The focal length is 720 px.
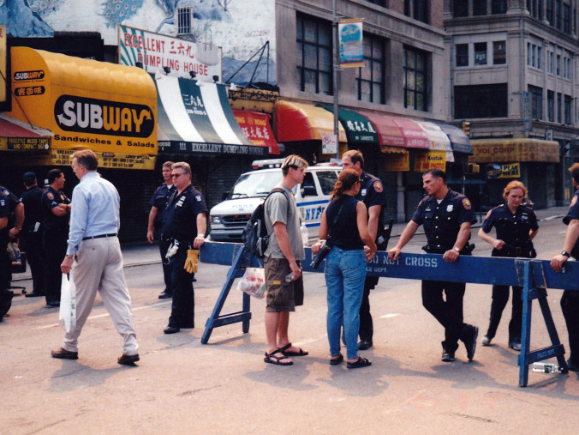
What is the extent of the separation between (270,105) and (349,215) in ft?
65.3

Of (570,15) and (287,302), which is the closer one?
(287,302)

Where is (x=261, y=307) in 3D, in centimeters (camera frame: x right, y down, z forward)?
(-39, 124, 1000)

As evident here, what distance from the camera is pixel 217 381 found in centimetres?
611

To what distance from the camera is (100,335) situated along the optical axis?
8.16 m

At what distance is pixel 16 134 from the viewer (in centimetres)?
1671

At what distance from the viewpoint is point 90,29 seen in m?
27.9

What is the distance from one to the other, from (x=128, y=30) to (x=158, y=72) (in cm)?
145

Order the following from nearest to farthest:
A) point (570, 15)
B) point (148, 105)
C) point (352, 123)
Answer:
point (148, 105)
point (352, 123)
point (570, 15)

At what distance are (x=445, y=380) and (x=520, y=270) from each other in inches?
44.8

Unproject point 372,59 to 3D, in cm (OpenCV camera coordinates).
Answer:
(371, -708, 3256)

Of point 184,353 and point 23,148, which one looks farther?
point 23,148

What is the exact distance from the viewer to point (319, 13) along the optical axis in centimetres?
2846

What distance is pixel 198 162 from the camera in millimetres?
23304

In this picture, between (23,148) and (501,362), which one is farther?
(23,148)

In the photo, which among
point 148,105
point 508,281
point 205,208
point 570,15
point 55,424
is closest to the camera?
point 55,424

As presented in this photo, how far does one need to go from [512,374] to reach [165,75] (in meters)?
17.6

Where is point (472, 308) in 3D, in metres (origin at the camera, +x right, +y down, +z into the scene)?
(2.50, 1.24, 9.93)

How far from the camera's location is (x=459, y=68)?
2051 inches

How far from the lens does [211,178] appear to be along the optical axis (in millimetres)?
23919

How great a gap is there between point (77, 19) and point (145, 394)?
25119 millimetres

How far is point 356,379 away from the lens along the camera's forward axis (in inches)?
243

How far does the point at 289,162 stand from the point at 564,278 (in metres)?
2.57
